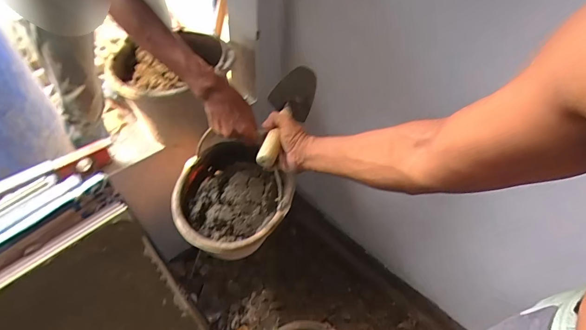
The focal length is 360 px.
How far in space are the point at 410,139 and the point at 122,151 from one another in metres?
0.722

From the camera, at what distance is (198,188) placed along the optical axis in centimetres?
81.2

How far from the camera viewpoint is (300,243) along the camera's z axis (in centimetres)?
123.9

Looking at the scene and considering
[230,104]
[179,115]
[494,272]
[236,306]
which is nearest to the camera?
[230,104]

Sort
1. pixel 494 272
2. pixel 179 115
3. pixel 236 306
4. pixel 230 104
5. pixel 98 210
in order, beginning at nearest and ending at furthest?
1. pixel 230 104
2. pixel 98 210
3. pixel 179 115
4. pixel 494 272
5. pixel 236 306

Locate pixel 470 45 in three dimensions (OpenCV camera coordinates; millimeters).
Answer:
(246, -165, 503)

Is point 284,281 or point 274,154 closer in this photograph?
point 274,154

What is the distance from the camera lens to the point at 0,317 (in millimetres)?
607

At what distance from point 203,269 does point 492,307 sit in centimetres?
86.1

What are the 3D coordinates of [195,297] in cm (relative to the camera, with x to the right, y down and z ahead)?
(-29.5, 40.0, 110.0)

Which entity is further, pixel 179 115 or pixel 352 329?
pixel 352 329

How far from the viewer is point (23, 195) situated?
0.700 metres

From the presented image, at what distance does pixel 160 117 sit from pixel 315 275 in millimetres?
736

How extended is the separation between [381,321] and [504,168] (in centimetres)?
96.8

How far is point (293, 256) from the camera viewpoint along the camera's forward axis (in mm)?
1218

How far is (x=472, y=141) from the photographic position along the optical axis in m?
0.326

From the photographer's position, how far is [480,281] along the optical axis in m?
0.945

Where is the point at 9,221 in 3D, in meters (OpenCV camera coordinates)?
(-0.515, 0.102, 0.659)

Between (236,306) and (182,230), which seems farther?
(236,306)

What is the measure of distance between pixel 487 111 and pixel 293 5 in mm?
595

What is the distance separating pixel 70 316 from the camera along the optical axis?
67.7 centimetres

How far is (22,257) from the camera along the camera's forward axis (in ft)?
2.074

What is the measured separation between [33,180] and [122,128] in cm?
78.0
